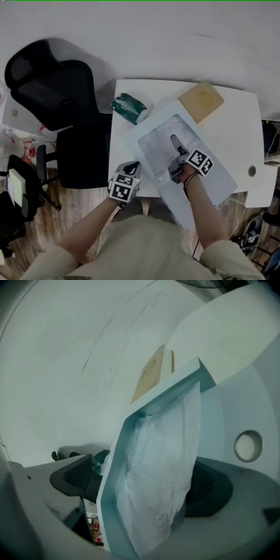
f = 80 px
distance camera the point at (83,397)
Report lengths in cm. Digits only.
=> 37.9
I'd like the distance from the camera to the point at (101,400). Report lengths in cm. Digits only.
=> 40.8
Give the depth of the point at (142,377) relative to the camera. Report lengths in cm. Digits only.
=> 29.5
